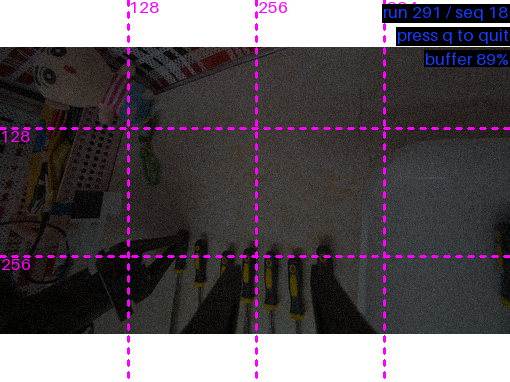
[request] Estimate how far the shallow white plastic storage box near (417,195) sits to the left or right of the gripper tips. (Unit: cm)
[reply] I'd say 14.9 cm right.
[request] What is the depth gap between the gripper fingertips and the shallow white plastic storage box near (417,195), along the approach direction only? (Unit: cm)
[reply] Around 10.5 cm to go.
